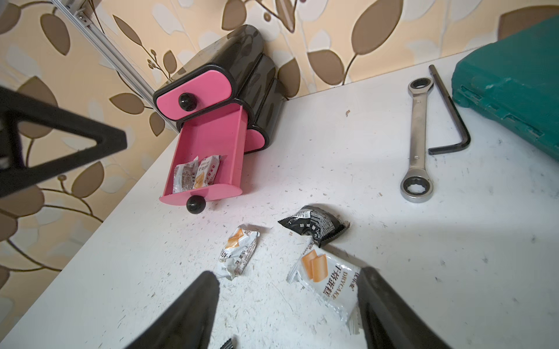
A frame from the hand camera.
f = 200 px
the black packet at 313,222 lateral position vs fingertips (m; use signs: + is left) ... -0.04
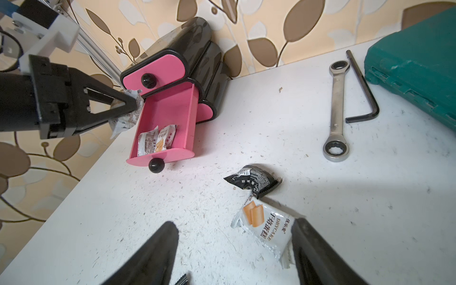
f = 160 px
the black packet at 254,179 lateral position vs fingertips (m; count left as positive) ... -0.03
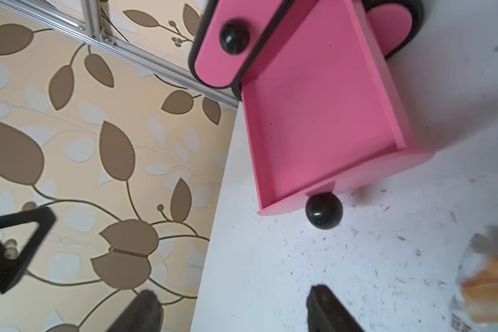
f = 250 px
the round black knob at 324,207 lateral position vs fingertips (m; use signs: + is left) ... -0.08
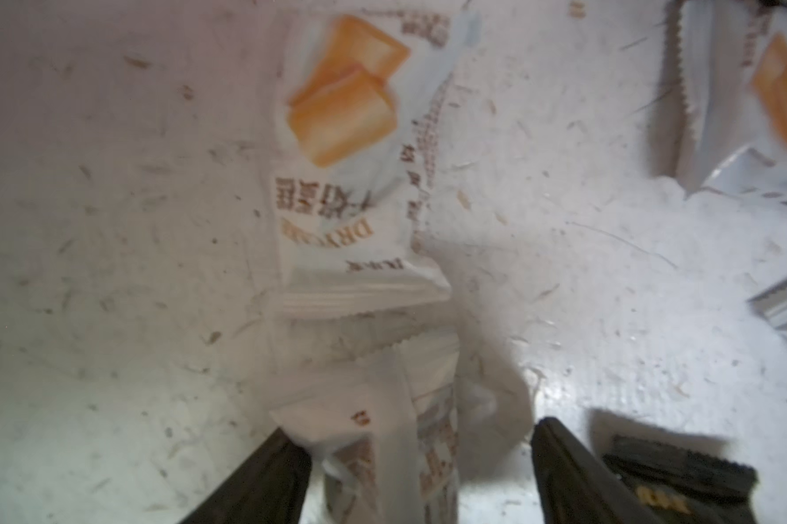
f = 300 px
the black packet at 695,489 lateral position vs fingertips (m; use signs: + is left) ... -0.09
